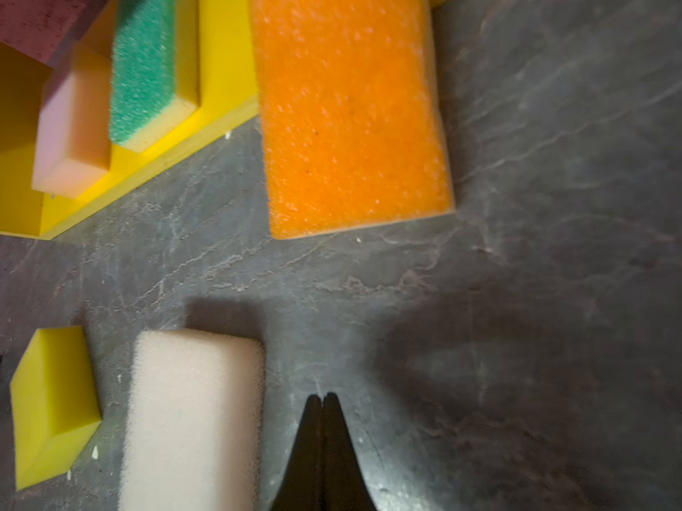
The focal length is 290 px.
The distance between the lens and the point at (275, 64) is 113 mm.
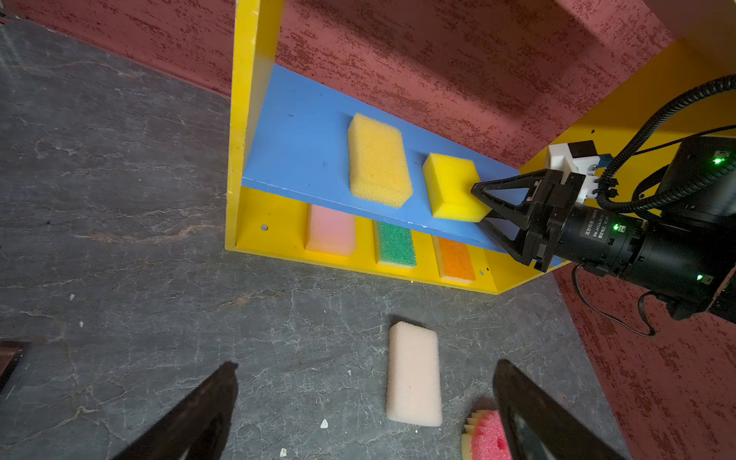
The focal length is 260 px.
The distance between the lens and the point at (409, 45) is 445 mm.
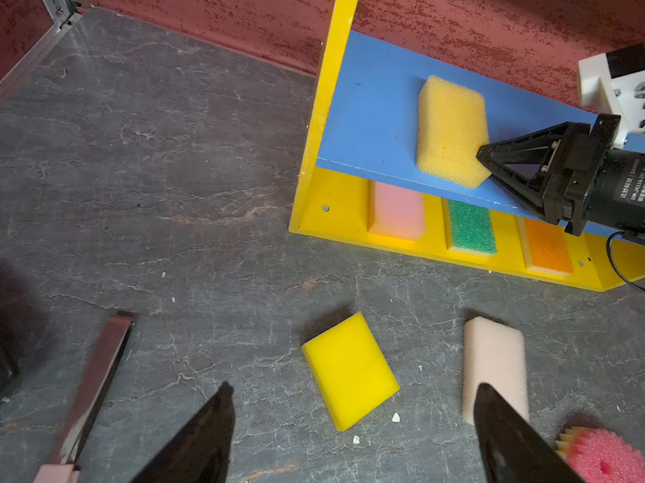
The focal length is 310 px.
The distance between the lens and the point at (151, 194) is 392 mm.
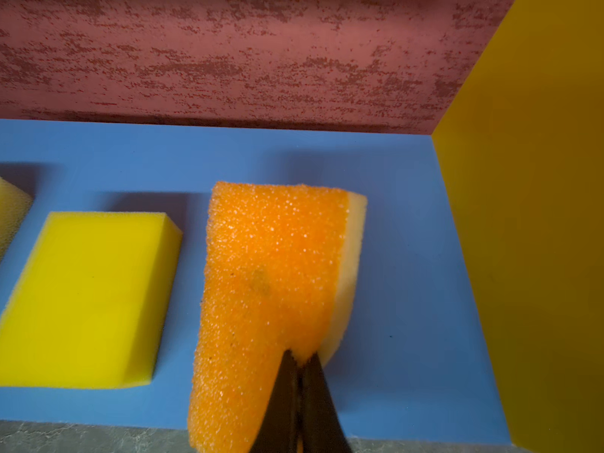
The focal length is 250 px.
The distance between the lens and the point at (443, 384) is 145 mm.
